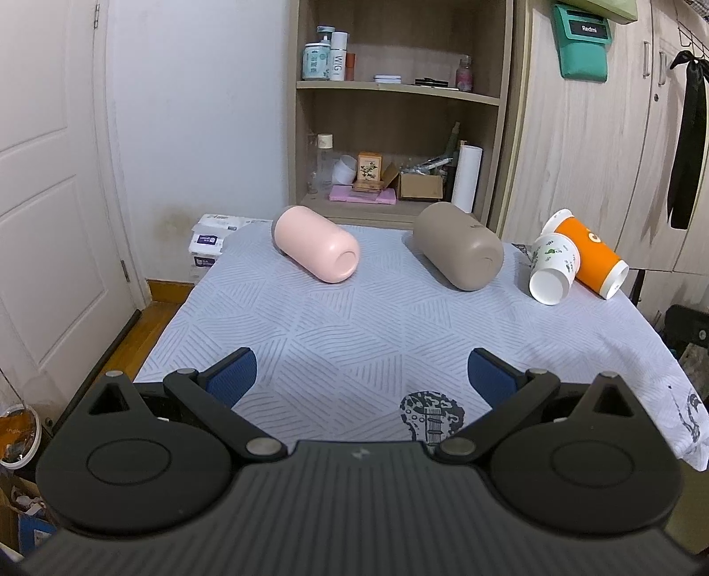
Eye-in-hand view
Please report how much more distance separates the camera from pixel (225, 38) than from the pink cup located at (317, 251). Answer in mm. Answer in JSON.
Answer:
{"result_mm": 488}
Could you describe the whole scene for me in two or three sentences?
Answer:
A black two-jawed gripper with blue pads reaches toward a table covered with a pale patterned cloth, where several cups lie on their sides. Behind the table are open wooden shelves holding bottles, boxes and other odds and ends, with pale cupboard doors to the right. A white door stands on the left.
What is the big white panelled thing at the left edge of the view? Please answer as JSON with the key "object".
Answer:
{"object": "door"}
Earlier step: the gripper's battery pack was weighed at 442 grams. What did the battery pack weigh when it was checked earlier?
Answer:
442 grams
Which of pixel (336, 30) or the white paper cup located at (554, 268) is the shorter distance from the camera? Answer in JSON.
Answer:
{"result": "white paper cup located at (554, 268)"}
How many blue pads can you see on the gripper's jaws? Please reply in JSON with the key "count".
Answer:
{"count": 2}
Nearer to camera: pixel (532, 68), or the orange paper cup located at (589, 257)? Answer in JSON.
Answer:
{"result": "orange paper cup located at (589, 257)"}
